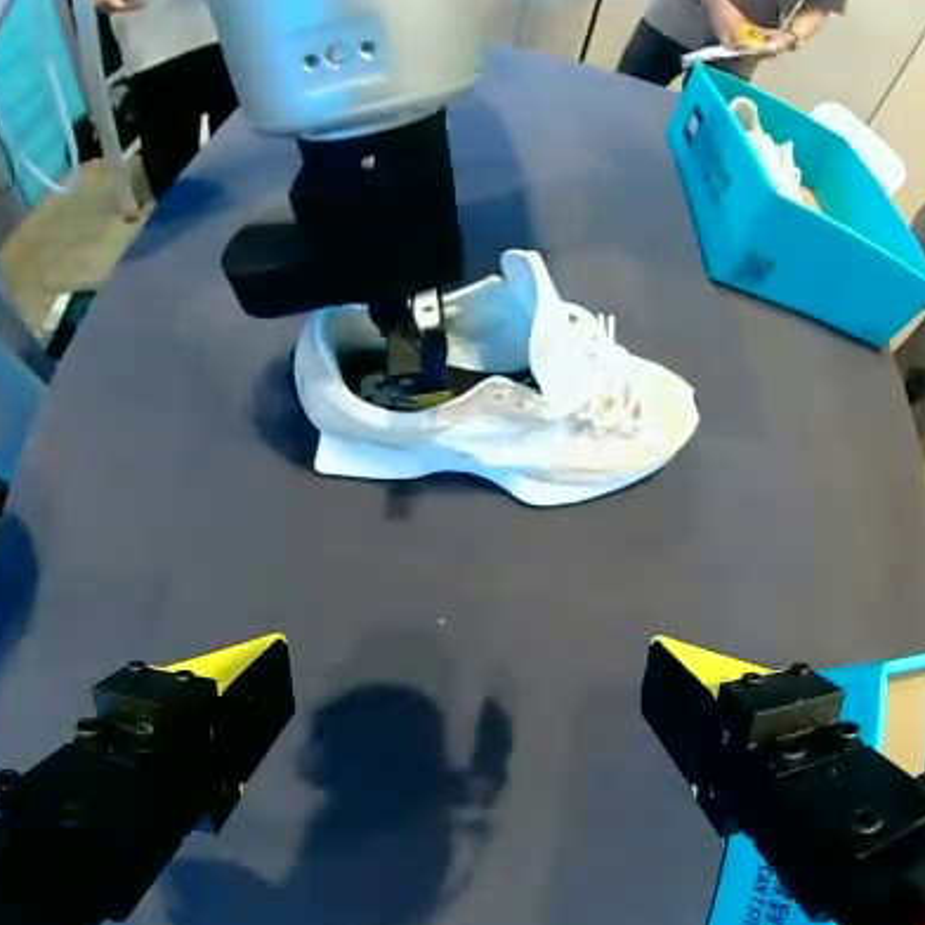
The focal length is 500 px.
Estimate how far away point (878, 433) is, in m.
0.44
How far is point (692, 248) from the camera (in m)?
0.50
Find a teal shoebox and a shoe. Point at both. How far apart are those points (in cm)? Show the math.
Teal shoebox: pixel (843, 263), depth: about 39.6 cm
Shoe: pixel (565, 421), depth: about 29.7 cm
Offset across the image: about 40.0 cm
Depth offset = 39.6 - 29.7 = 9.9 cm
Total distance = sqrt(offset across the image^2 + depth offset^2) = sqrt(40.0^2 + 9.9^2) = 41.2 cm
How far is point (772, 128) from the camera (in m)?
0.55
